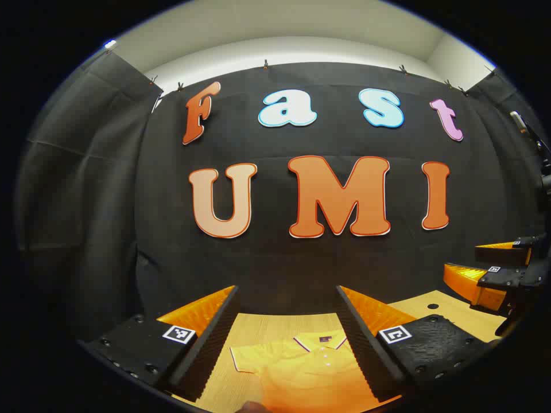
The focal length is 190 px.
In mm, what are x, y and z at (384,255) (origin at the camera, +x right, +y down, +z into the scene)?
(425, 219, 607)

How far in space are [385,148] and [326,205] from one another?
1.227 feet

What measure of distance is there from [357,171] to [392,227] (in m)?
0.288

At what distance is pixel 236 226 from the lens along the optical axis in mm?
692

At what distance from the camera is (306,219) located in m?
0.652

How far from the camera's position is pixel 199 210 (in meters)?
0.715

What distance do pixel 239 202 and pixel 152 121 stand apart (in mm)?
845

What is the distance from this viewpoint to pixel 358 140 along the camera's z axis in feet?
2.113

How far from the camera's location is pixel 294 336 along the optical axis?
1.649 ft

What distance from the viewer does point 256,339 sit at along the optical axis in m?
0.486

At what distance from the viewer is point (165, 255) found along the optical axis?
72.1 cm

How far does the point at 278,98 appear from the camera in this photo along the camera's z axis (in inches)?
27.78

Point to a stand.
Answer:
[544, 178]

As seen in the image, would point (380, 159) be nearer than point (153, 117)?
Yes

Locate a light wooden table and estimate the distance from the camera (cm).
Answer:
(275,327), 57.7 cm

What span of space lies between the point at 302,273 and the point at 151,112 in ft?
4.436

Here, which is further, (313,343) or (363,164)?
(363,164)

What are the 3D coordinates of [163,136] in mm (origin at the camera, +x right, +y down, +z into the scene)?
(-602, -423, 785)
